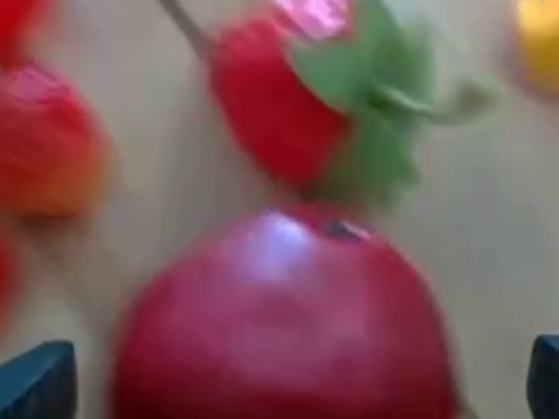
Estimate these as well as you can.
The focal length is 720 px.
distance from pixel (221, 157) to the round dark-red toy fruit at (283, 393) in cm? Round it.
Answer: 6 cm
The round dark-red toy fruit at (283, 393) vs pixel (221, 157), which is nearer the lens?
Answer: the round dark-red toy fruit at (283, 393)
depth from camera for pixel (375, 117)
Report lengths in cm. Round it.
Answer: 11 cm
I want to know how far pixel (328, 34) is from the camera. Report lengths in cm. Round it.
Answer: 11 cm
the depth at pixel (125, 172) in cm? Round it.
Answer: 13 cm
